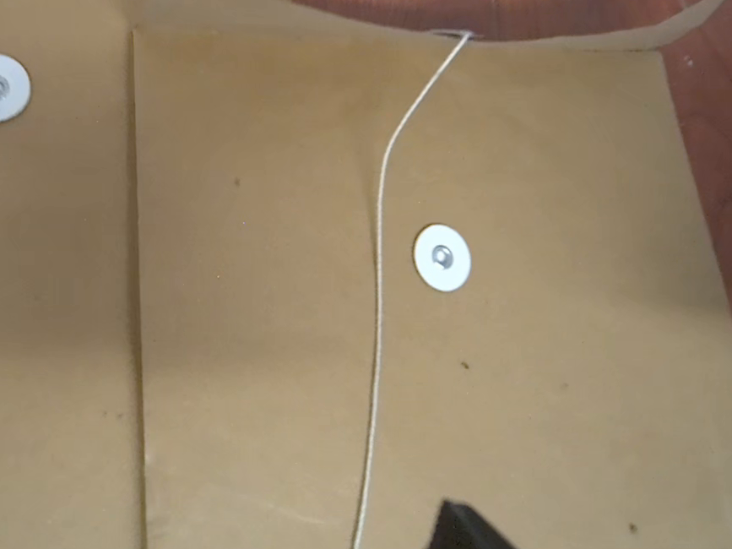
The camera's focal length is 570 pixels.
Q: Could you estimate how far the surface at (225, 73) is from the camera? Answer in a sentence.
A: The depth of the surface at (225, 73) is 21.1cm.
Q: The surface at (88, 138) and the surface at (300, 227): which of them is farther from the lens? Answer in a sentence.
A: As for the surface at (88, 138) and the surface at (300, 227), the farther away is the surface at (300, 227).
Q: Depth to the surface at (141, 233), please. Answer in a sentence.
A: The depth of the surface at (141, 233) is 18.9cm.
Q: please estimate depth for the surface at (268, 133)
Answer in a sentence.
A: The z-distance from the camera to the surface at (268, 133) is 21.6cm.
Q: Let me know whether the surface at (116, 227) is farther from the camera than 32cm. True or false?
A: False.
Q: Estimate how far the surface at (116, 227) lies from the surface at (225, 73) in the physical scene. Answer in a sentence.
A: Between the surface at (225, 73) and the surface at (116, 227), the distance is 7.2cm.
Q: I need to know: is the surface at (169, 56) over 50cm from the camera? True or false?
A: False.
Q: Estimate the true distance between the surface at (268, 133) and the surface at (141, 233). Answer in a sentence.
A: The distance from the surface at (268, 133) to the surface at (141, 233) is 6.2cm.
